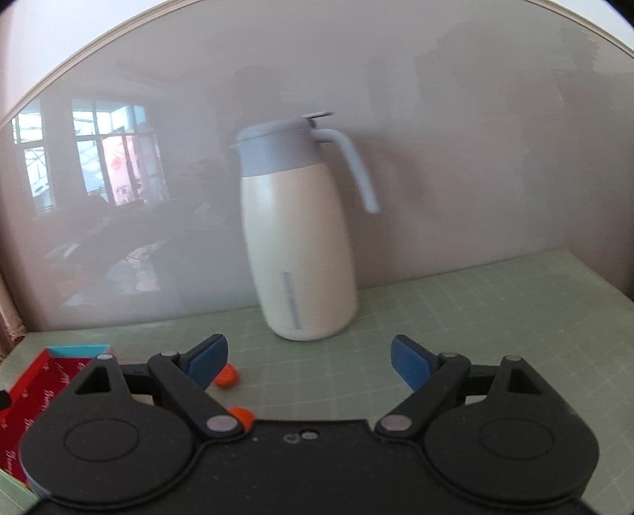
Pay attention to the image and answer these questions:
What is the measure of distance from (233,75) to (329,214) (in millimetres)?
261

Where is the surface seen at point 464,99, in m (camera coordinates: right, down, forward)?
(0.238, -0.262, 0.357)

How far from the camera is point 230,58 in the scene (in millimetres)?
341

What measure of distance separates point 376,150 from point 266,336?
0.998 ft

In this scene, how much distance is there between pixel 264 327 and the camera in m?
0.411

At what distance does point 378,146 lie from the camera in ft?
1.293

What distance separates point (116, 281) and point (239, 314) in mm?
267

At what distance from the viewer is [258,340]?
38.3cm

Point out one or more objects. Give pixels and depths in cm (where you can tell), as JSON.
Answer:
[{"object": "red box", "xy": [48, 380]}, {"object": "small orange fruit", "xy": [226, 376]}, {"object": "jug", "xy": [296, 237], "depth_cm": 31.1}]

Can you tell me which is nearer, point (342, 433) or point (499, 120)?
point (342, 433)

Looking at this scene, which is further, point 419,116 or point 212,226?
point 212,226

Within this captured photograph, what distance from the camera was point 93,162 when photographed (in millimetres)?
394

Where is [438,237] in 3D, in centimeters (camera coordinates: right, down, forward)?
(20.7, -5.1, 44.4)

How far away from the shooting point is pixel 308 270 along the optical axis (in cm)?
32.2

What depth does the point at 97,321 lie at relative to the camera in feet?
1.695

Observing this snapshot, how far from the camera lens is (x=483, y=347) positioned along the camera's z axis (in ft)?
0.933

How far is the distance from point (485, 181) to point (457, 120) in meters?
0.111

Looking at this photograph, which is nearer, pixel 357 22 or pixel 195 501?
pixel 195 501
